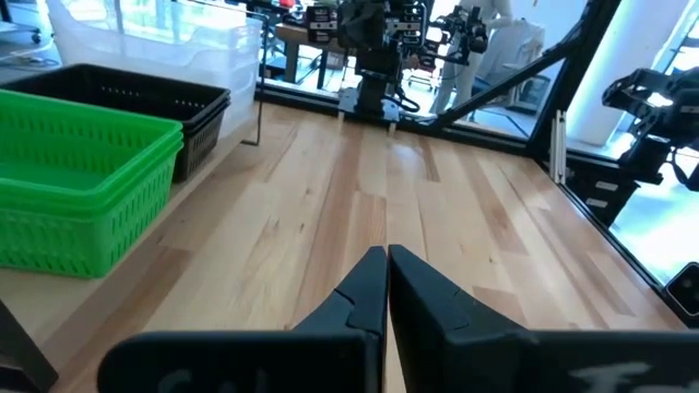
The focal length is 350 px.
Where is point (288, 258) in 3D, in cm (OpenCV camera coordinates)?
(-6.2, 5.6, 34.0)

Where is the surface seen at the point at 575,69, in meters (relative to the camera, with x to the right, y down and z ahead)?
(0.414, -0.244, 0.653)

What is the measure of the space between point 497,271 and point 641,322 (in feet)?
0.497

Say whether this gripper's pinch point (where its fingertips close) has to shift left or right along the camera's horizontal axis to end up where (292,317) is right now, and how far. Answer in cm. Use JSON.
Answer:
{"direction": "left", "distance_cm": 5.8}

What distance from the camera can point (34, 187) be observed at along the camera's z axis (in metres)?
0.177

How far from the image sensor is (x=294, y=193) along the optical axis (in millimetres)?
445

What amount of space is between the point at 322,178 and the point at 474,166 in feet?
1.014

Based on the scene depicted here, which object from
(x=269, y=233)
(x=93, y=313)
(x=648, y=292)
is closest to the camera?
(x=93, y=313)

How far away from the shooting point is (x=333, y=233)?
0.389 meters

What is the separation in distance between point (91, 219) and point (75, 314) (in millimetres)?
73

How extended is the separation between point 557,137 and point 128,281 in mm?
750

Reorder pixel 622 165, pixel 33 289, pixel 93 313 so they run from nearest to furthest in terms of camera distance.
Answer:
pixel 33 289 < pixel 93 313 < pixel 622 165

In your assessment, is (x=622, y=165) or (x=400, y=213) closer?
(x=400, y=213)

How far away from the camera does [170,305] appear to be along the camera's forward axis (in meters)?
0.268

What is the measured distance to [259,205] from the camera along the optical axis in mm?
406

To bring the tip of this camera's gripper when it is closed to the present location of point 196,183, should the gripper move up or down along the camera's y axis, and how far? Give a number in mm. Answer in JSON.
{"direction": "up", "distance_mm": 35}

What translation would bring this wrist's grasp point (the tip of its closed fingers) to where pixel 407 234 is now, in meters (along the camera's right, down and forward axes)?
(0.054, 0.021, 0.307)

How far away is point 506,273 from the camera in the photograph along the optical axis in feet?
1.273

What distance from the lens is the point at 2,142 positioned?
28.4cm

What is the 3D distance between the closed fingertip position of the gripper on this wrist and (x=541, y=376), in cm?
7.4

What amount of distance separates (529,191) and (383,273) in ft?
1.948

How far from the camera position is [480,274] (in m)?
0.377

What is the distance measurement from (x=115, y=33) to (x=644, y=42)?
3.382 metres

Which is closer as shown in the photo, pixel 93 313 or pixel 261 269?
pixel 93 313

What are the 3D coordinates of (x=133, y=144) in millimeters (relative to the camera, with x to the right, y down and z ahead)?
(-171, -43, 273)

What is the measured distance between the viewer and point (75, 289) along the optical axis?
0.722 feet

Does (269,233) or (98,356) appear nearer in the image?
(98,356)
